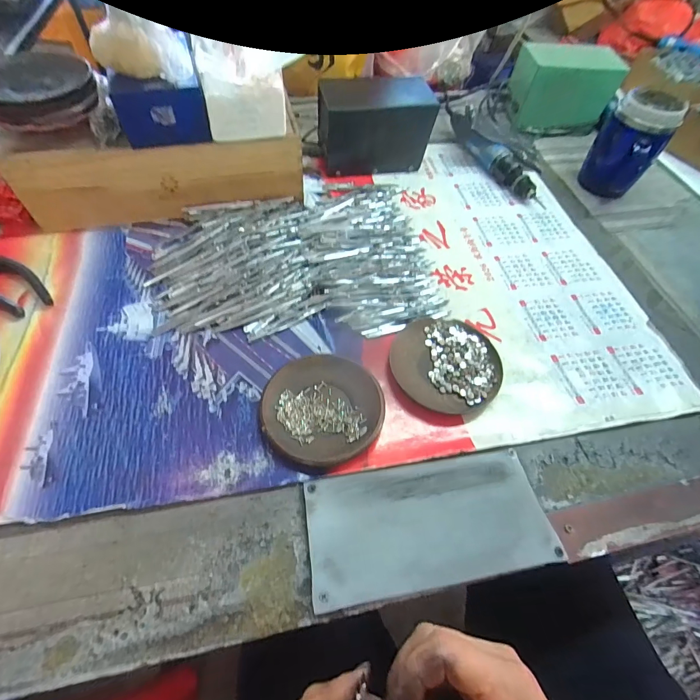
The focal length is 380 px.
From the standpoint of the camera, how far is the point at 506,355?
42.2 centimetres

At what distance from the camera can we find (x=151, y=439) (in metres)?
0.349

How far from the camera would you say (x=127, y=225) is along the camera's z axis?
511 mm

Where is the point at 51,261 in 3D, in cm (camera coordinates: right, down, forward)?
(-36.2, -10.7, 46.1)

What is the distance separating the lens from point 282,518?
31.7 centimetres

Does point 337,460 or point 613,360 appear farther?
point 613,360

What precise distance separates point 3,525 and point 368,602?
0.292 metres

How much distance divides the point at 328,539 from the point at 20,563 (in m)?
0.235

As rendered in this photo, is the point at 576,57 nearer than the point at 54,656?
No

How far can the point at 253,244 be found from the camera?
0.466 meters

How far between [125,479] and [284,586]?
162mm

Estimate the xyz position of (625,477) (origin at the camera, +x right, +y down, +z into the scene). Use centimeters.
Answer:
(25.4, 11.7, 35.1)

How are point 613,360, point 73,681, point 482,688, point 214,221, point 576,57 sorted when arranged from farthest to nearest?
point 576,57
point 214,221
point 613,360
point 73,681
point 482,688

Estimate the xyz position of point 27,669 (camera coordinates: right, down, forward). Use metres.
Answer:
(-0.217, 0.214, 0.255)

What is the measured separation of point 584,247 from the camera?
0.546 meters

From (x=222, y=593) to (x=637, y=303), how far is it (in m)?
0.550

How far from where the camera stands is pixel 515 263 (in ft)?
1.690

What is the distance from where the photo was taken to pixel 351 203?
1.683ft

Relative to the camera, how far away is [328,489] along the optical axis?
32.5cm

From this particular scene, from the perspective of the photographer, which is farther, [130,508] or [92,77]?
[92,77]

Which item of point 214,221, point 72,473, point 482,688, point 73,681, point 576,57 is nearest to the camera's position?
point 482,688

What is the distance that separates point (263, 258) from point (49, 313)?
0.242 m

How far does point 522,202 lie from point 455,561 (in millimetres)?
525
